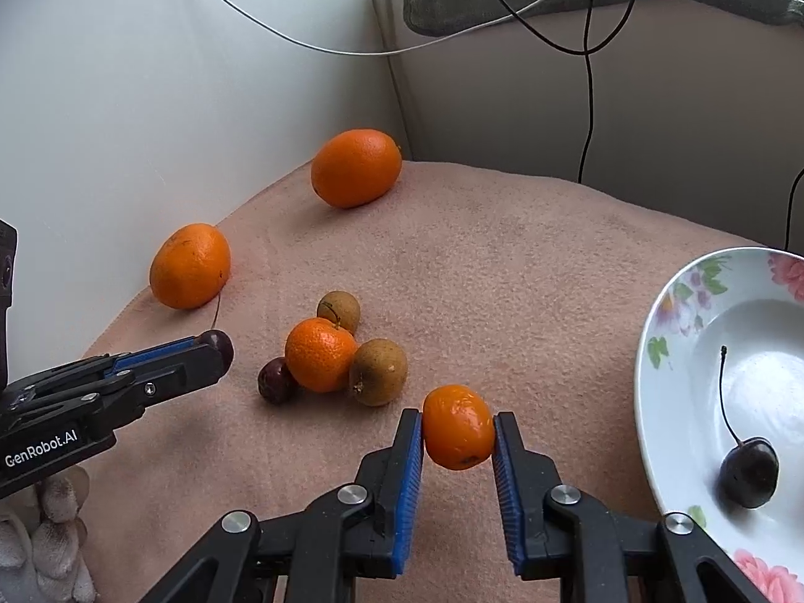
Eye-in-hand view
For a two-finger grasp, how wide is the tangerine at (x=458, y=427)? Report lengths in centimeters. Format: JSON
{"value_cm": 2.2}
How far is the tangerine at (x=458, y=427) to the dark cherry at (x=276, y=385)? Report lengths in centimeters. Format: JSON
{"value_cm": 10.7}
